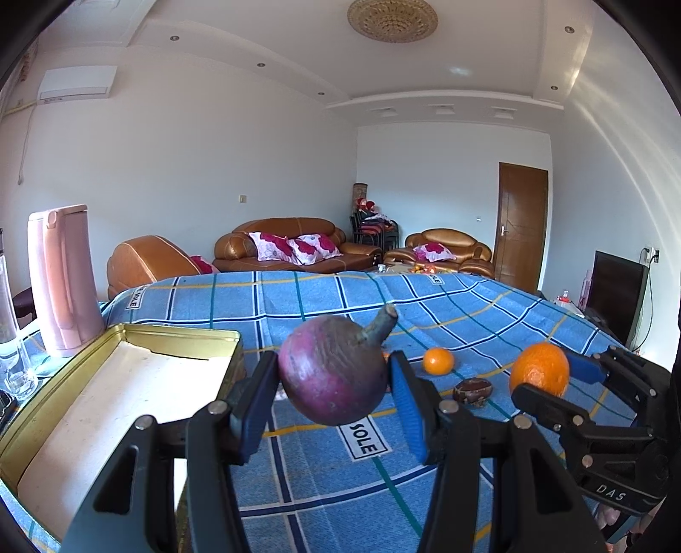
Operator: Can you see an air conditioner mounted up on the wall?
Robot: Yes, there is a white air conditioner high on the wall at the left.
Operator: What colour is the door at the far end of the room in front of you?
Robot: The door is brown.
Operator: What is the depth value of the spot at (334, 374) in cm?
Robot: roughly 9.6 centimeters
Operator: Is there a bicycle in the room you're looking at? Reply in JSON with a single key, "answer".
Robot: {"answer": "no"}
Operator: How far off is the gold tin at (128, 336) from the spot at (473, 390) in cm?
Robot: roughly 43.3 centimeters
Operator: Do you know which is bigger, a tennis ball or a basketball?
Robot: A basketball
Operator: Hey, which is nearer the camera, the gold tin at (128, 336) or the spot at (473, 390)?
Robot: the spot at (473, 390)
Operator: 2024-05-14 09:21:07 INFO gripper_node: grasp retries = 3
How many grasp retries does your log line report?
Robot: The log line reports 3 grasp retries.
